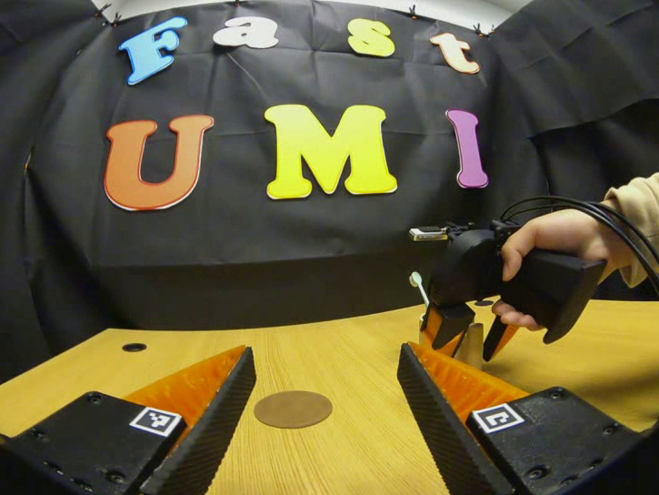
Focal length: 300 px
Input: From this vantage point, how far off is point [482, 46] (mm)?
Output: About 871 mm from the camera.
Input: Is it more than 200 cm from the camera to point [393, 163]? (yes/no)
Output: No
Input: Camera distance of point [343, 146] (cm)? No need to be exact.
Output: 72 cm, roughly.
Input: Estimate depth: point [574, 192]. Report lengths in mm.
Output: Its depth is about 730 mm.
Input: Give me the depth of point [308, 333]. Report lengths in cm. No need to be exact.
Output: 59 cm from the camera.
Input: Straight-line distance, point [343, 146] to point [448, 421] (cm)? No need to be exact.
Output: About 74 cm.
